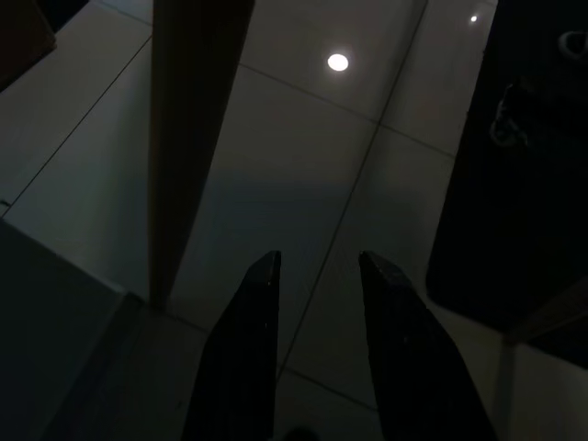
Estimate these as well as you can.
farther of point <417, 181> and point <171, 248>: point <417, 181>
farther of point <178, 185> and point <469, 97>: point <469, 97>
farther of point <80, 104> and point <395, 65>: point <395, 65>
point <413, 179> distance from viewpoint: 0.82 meters
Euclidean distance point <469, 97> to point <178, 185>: 0.88 meters
